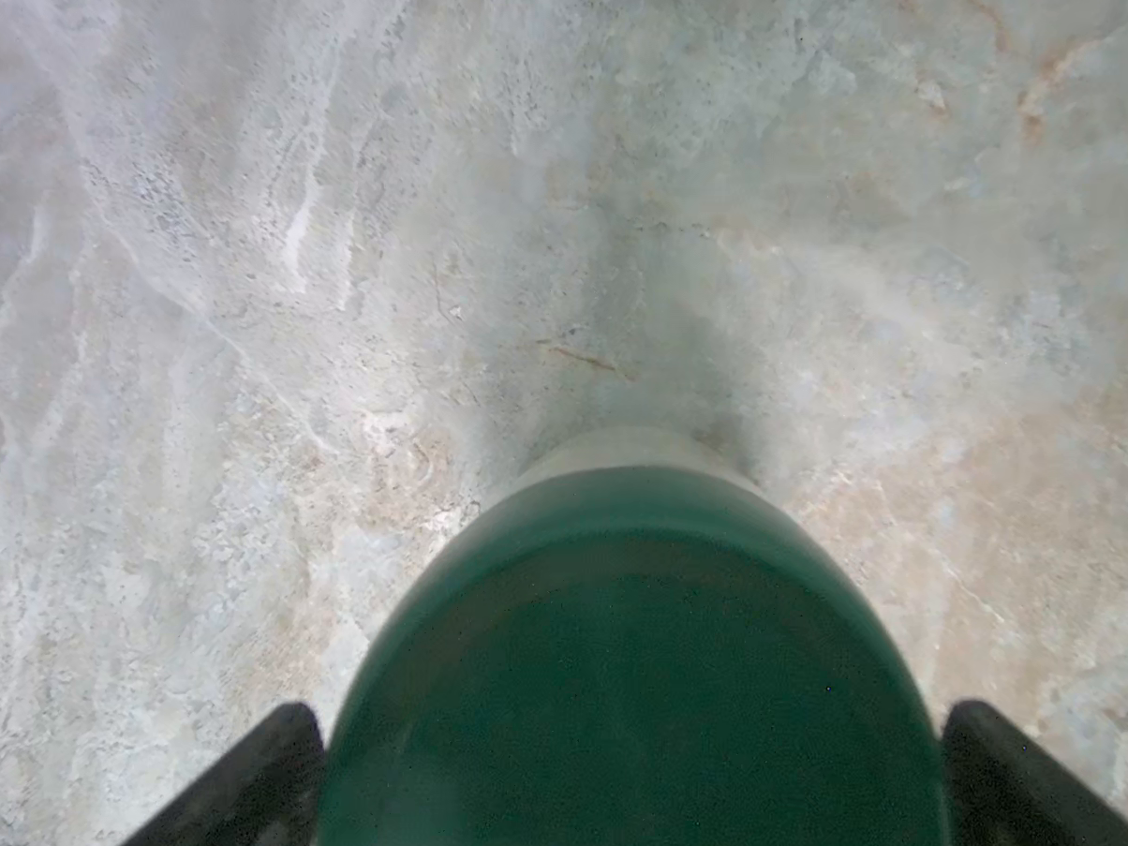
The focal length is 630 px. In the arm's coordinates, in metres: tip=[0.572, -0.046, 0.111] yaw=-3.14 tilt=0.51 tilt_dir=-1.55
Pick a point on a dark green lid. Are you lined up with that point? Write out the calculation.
Dark green lid: at (630, 727)
Spot straight below the gripper: (629, 724)
Offset right in the picture ≈ 0.000 m
Offset up in the picture ≈ 0.009 m
Picture right, in the arm's axes = (cos(yaw), sin(yaw)) = (cos(-3.14), sin(-3.14)) = (-1.000, -0.002)
Picture up, in the arm's axes = (-sin(yaw), cos(yaw)) = (0.002, -1.000)
Move = offset right · picture right + offset up · picture up = 0.000 · (-1.000, -0.002) + 0.009 · (0.002, -1.000) = (0.000, -0.009) m
New position = tip + move = (0.572, -0.046) + (0.000, -0.009) = (0.572, -0.055) m
Distance to move = √(0.000² + (-0.009)²) = 0.009 m
Lined up (within 0.02 m)? 0.009 < 0.02, so yes
